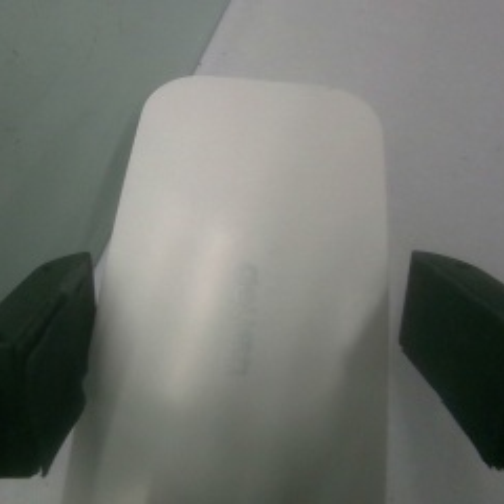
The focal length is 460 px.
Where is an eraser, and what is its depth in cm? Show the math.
Location: (244, 263)
Opposite edges: (97, 289), (387, 289)
Span in pixels = 387 - 97 = 290 px
True span: about 5.5 cm
Distance = focal length * true span / span in pixels = 460 * 5.5 / 290 = 8.7 cm
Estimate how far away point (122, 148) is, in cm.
13.2
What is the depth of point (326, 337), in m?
0.08
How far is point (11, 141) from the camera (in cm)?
10.0
